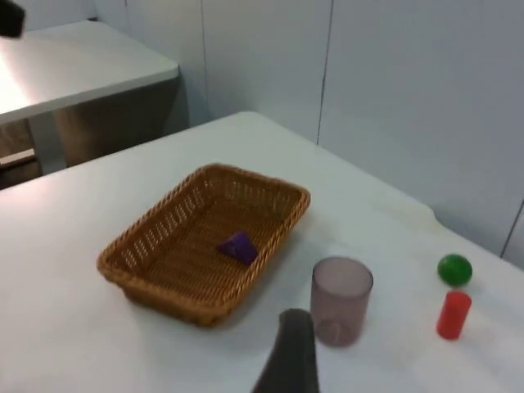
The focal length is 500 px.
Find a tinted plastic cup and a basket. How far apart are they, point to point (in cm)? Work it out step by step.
Tinted plastic cup: at (342, 282), depth ≈ 57.9 cm
Basket: at (166, 264), depth ≈ 71.9 cm
Difference across the image ≈ 23.1 cm
Depth difference = 71.9 - 57.9 = 14.0 cm
Total distance = √(difference across the image² + depth difference²) = √(23.1² + 14.0²) = 27.0 cm
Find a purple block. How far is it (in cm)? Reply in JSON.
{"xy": [239, 247], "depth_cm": 71.7}
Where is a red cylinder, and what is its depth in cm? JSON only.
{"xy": [457, 303], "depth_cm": 59.5}
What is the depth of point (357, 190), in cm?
89.8
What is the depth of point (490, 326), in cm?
64.1
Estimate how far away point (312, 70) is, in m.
0.951
